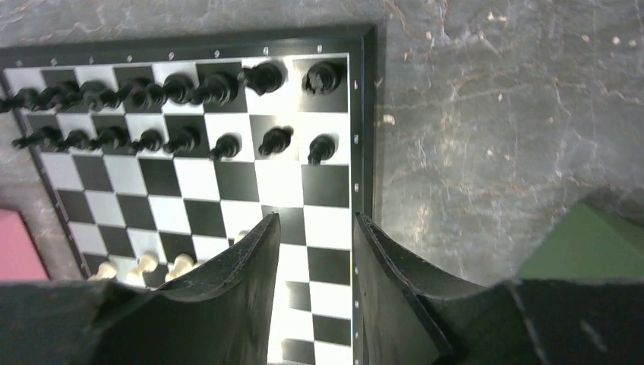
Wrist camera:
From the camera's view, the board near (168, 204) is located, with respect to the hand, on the left.
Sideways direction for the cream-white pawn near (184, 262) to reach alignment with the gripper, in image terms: right.
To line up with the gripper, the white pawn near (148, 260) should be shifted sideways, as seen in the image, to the right.
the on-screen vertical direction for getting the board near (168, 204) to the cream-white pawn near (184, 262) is down
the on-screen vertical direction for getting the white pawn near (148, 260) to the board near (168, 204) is up
